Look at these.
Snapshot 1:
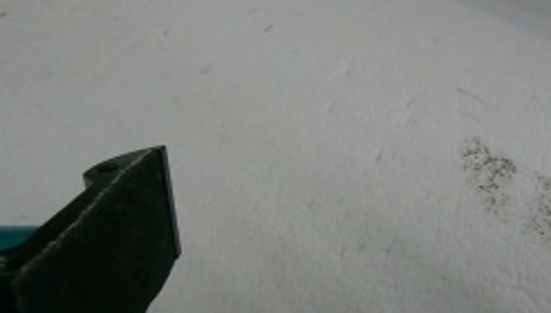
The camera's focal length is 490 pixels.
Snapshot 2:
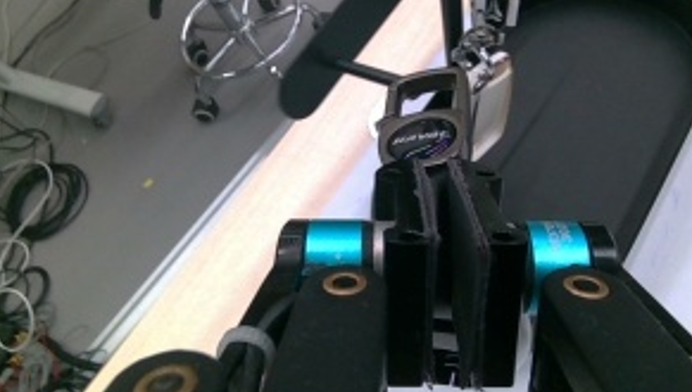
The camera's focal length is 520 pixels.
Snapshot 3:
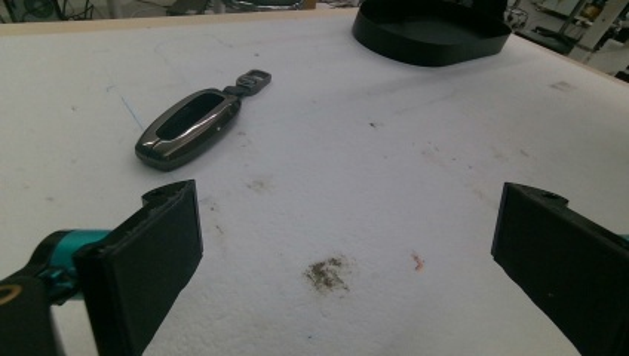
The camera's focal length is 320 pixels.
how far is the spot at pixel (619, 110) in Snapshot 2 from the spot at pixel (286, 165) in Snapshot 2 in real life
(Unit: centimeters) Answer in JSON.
{"result_cm": 25.1}
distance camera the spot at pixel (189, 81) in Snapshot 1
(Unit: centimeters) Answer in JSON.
{"result_cm": 19.8}
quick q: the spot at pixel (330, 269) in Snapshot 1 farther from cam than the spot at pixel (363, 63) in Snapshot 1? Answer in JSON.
{"result": false}
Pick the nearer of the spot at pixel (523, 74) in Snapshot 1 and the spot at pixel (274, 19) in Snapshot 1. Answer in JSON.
{"result": "spot at pixel (523, 74) in Snapshot 1"}
